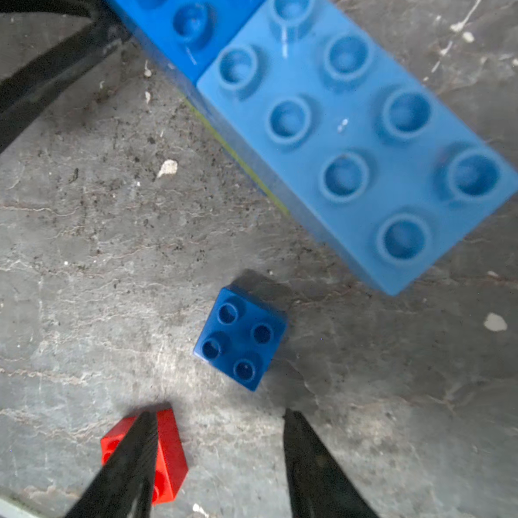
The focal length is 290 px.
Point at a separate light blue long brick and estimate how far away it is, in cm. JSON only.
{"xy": [377, 168], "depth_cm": 6.0}
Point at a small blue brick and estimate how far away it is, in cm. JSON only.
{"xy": [243, 331], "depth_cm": 12.7}
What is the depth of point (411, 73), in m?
0.130
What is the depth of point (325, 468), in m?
0.068
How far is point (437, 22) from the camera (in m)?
0.128
